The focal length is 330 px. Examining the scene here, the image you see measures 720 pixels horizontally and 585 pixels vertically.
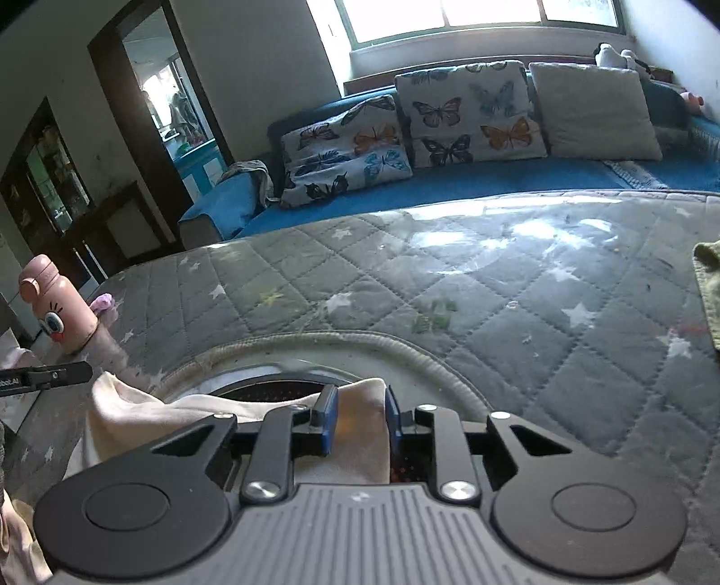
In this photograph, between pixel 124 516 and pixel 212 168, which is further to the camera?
pixel 212 168

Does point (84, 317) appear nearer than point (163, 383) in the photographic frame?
No

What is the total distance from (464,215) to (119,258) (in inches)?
126.61

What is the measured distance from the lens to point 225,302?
1.054 ft

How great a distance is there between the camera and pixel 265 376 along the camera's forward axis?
22.5 cm

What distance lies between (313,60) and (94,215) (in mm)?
2163

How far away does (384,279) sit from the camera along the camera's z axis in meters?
0.272

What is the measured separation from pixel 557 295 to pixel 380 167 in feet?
4.209

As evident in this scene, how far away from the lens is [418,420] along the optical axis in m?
0.094

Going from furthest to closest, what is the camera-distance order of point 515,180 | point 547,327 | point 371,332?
point 515,180
point 371,332
point 547,327

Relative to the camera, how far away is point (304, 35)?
1.289m

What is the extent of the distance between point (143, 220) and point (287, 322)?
2.711m

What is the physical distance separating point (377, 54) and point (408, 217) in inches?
84.15

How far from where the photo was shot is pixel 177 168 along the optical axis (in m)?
2.451

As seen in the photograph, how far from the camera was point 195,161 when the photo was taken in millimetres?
2706

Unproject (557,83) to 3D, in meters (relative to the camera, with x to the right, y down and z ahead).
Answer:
(0.867, -1.005, 1.022)

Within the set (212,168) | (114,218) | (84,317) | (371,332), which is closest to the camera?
(371,332)

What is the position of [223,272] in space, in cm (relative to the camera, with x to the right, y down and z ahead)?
(-16.8, -4.5, 37.7)

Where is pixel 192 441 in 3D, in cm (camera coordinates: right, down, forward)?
(-4.4, 3.4, 7.3)

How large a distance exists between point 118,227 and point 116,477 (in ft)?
10.355

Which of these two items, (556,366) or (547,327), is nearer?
(556,366)

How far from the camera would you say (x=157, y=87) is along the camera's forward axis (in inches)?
102.62

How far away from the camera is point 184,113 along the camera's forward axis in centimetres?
295.5
